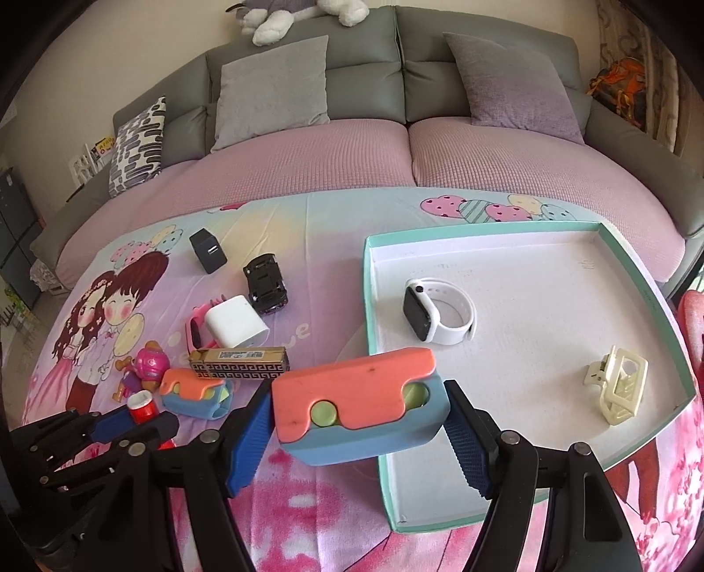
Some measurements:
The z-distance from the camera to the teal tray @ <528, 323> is 0.192 metres.
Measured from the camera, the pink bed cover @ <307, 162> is 0.476 metres away.
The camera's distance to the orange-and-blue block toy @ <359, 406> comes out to 0.098 metres.
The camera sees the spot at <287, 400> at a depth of 0.100 metres.
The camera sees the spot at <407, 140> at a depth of 0.630 metres.
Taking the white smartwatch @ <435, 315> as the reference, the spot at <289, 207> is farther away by 0.177 metres.
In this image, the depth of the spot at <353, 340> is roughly 0.214 metres.
